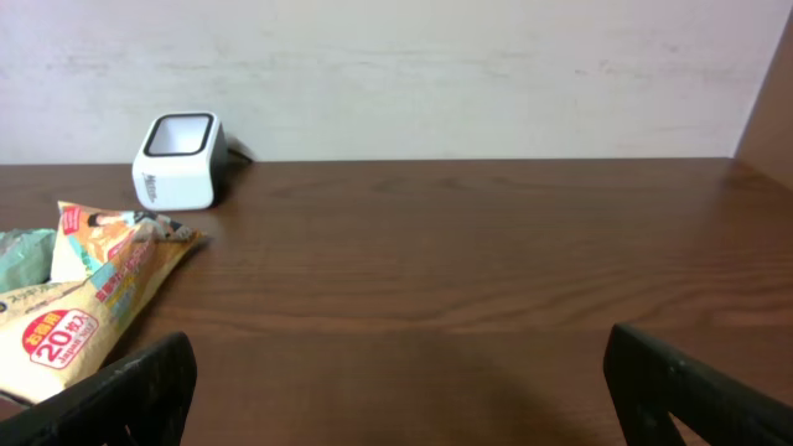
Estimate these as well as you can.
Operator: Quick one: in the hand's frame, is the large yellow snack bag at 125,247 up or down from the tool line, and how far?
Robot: down by 84 millimetres
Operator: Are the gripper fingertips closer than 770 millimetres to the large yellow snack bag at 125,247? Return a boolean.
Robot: true
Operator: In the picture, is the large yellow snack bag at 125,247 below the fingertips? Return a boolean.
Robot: false
